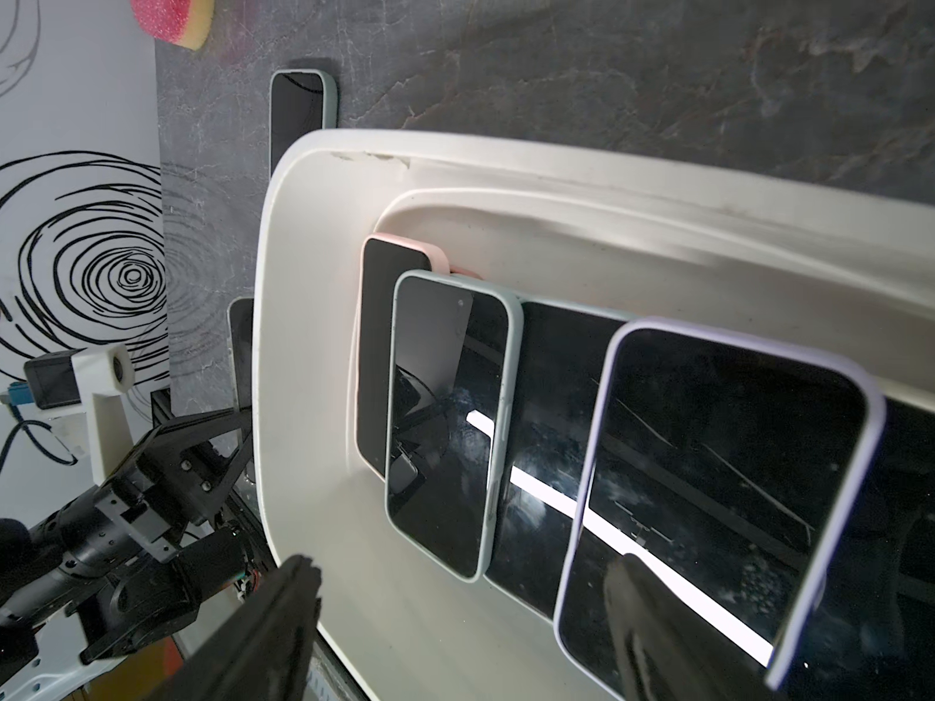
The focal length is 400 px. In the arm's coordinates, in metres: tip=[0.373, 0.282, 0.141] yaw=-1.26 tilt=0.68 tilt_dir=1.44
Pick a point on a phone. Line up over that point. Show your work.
Phone: at (457, 319)
Spot straight below the gripper: (584, 451)
Error right in the image ~ -0.063 m
Error up in the image ~ 0.045 m
Image right, in the arm's axes = (cos(yaw), sin(yaw)) = (cos(-1.26), sin(-1.26)) = (0.306, -0.952)
Image up, in the arm's axes = (-sin(yaw), cos(yaw)) = (0.952, 0.306)
Move = error right * image right + error up * image up = -0.063 * (0.306, -0.952) + 0.045 * (0.952, 0.306) = (0.024, 0.074) m
Goal = tip + move = (0.373, 0.282) + (0.024, 0.074) = (0.397, 0.356) m
Distance to move = sqrt(0.024**2 + 0.074**2) = 0.078 m
Lined up before moving (within 0.02 m)? 0.078 >= 0.02, so no
